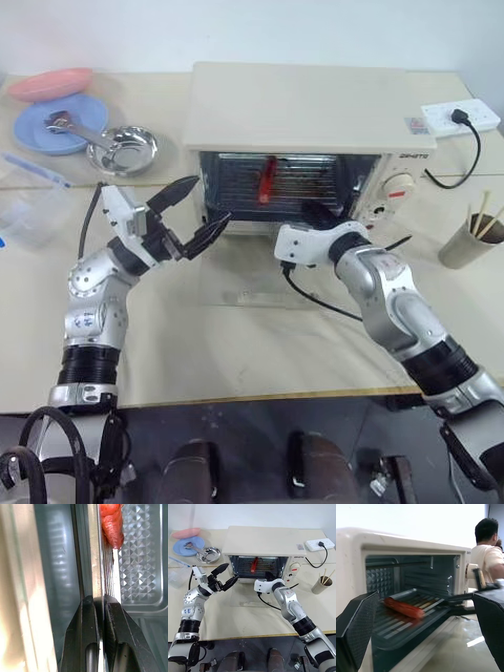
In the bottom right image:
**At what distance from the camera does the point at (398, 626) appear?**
Around 24.8 centimetres

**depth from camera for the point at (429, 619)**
Around 27.0 centimetres

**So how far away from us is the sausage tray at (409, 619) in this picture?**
Around 27.3 centimetres

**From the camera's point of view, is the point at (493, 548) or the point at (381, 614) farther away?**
The point at (493, 548)

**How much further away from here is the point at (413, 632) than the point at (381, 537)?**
Around 9.8 centimetres

